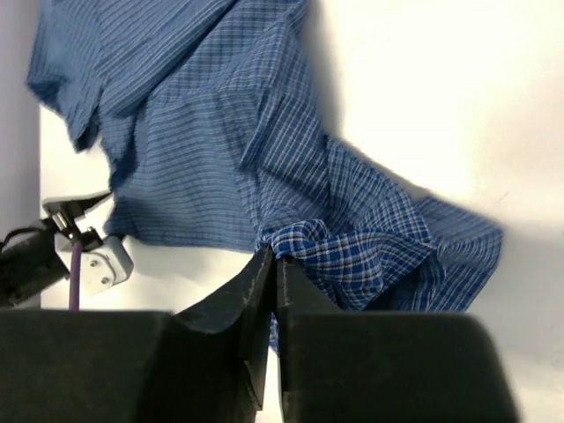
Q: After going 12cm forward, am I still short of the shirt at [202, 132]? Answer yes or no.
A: Yes
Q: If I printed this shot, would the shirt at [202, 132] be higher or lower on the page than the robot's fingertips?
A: The shirt at [202, 132] is higher in the shot.
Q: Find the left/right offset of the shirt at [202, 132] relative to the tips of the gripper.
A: Approximately 3.1in to the left.
